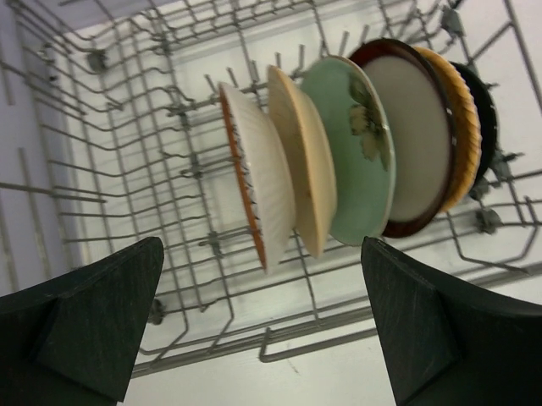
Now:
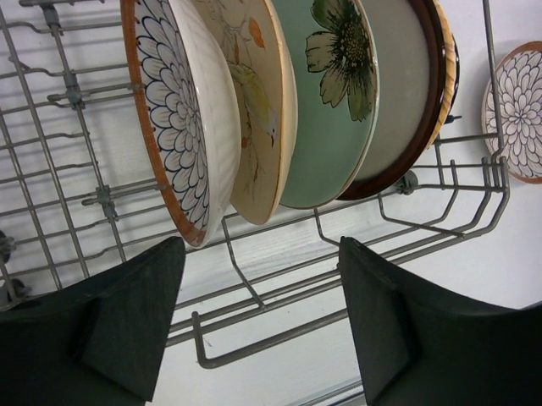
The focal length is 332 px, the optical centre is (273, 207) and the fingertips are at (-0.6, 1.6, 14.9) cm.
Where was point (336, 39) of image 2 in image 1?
[366, 110]
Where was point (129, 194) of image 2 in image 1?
[231, 237]
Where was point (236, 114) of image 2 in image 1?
[285, 174]
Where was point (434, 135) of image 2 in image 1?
[469, 174]
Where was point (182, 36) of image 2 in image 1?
[239, 128]
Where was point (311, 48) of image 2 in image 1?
[352, 117]
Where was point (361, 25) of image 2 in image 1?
[373, 101]
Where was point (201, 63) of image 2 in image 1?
[252, 145]
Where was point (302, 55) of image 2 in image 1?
[346, 123]
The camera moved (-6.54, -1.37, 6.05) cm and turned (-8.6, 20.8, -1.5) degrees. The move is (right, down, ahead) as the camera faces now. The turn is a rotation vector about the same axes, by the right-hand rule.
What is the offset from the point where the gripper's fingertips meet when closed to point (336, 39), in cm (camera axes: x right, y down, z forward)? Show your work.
Match in image 1: (366, 110)
Lens distortion: small
Corrected for the turn = (366, 110) rotated by (8.6, -20.8, 1.5) degrees = (248, 58)
Parallax in x = 248 - 336 = -88 px
Pixels from centre = 248 - 273 = -25 px
Depth = (focal length * move right - pixels from centre * move ahead) / parallax = (332 * (-6.54) - (-25) * 6.05) / (-88) = (-2171.28 - (-151.25)) / (-88) = -2020.03 / (-88) = 23.0 cm
Right of the camera ≈ 4.4 cm
Down from the camera ≈ -11.8 cm
Offset = (right, down, depth) - fingertips = (4.4, -11.8, 23.0) - (-0.6, 1.6, 14.9) = (5.0, -13.4, 8.1) cm
Between the fingers? no
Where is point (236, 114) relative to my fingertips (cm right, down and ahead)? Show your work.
Match in image 1: (285, 174)
Lens distortion: small
Corrected for the turn = (285, 174) rotated by (8.6, -20.8, 1.5) degrees = (160, 117)
Parallax in x = 160 - 236 = -76 px
Pixels from centre = 160 - 273 = -113 px
Depth = (focal length * move right - pixels from centre * move ahead) / parallax = (332 * (-6.54) - (-113) * 6.05) / (-76) = (-2171.28 - (-683.65)) / (-76) = -1487.63 / (-76) = 19.6 cm
Right of the camera = (x - centre x) * depth / focal length = (236 - 273) * 19.6 / 332 = -2.2 cm
Down from the camera = (y - centre y) * depth / focal length = (114 - 207) * 19.6 / 332 = -5.5 cm
Offset = (right, down, depth) - fingertips = (-2.2, -5.5, 19.6) - (-0.6, 1.6, 14.9) = (-1.6, -7.1, 4.7) cm
Between the fingers? no
